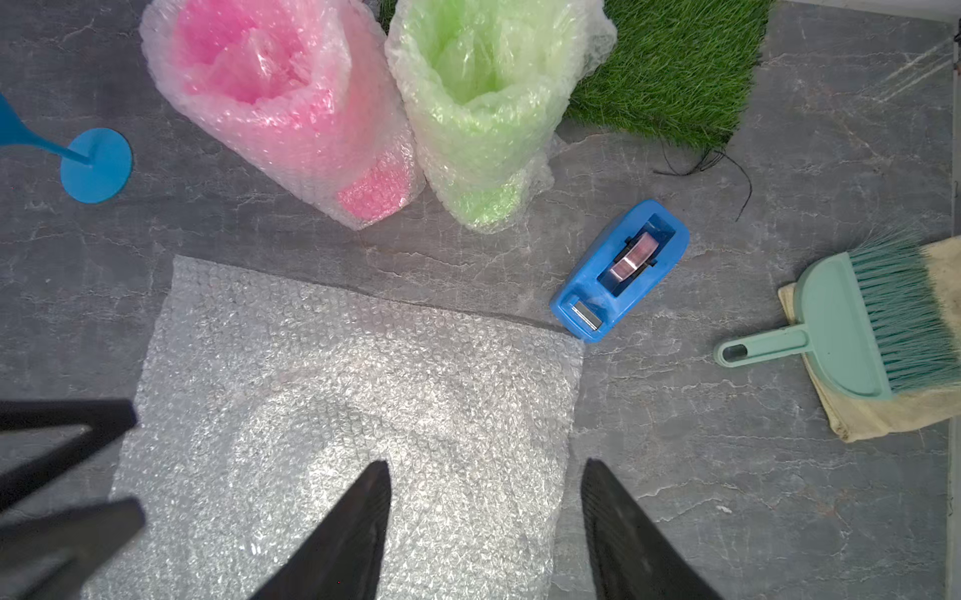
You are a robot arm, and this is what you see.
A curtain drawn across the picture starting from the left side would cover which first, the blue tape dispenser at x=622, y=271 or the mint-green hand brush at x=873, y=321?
the blue tape dispenser
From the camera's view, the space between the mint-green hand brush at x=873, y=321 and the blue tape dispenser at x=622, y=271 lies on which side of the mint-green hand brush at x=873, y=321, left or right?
left
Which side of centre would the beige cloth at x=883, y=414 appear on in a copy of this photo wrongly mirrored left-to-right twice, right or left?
right
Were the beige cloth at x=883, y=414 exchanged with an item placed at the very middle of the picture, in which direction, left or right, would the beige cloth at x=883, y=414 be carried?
left
